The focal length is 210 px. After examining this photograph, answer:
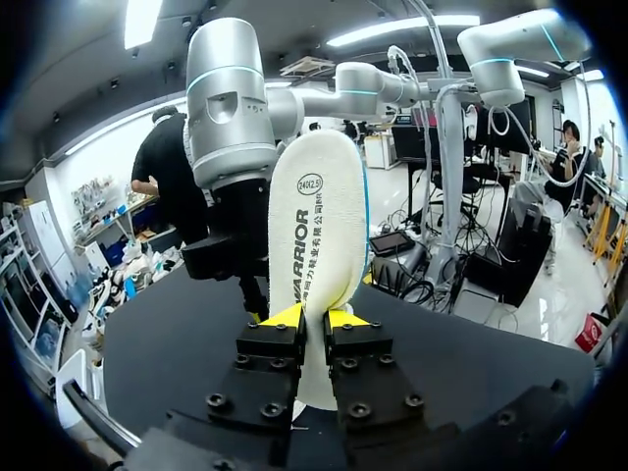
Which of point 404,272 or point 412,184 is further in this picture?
point 412,184

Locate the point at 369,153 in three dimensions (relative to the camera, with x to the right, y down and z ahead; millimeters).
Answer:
(1078, -1556, 3895)

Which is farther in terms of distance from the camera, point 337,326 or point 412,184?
point 412,184

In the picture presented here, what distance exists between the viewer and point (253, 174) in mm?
196

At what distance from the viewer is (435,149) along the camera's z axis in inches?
39.92

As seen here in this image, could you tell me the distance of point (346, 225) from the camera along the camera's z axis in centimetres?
11.5

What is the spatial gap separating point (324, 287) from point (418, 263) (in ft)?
4.058

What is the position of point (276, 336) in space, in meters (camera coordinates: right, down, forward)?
(-0.018, 0.047, 0.082)

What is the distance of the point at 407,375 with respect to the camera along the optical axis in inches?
8.90

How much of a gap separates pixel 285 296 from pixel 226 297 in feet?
1.284

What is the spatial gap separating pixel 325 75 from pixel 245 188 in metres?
6.277

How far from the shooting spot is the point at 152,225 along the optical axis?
296.1 cm

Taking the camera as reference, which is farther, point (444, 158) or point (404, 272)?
point (404, 272)

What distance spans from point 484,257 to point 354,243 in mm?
1151

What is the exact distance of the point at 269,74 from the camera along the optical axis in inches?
159.09

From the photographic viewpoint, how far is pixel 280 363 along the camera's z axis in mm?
72

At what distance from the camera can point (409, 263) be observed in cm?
109.0
